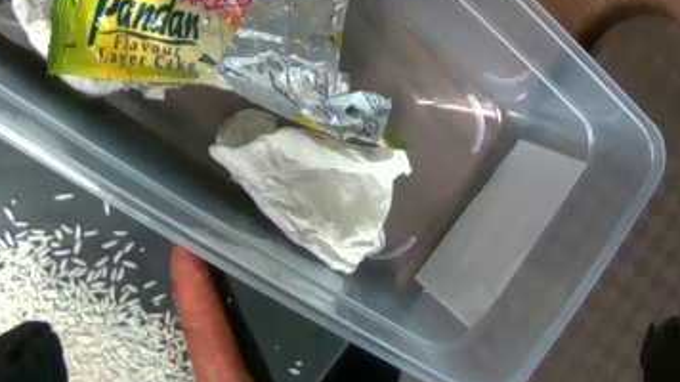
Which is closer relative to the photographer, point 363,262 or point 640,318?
point 363,262

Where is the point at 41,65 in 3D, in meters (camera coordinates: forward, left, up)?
(0.248, 0.121, 0.051)

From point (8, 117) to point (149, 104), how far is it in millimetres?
86

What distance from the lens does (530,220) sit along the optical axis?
0.287 m

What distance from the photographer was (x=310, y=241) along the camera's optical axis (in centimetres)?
27.3

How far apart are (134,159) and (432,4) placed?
0.151 m

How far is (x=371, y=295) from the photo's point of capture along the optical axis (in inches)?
11.40

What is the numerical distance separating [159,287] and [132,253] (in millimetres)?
21

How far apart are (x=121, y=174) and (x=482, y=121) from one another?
0.619 ft

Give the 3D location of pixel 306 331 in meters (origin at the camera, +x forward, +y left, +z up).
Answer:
(0.323, 0.017, -0.070)

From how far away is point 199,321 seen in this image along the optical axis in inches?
11.24

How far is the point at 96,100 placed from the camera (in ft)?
0.844

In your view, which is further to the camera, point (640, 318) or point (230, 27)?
point (640, 318)

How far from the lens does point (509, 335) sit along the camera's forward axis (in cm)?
26.3

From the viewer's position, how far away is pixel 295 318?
31.9 centimetres

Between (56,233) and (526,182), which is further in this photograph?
(526,182)

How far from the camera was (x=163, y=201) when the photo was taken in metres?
0.222
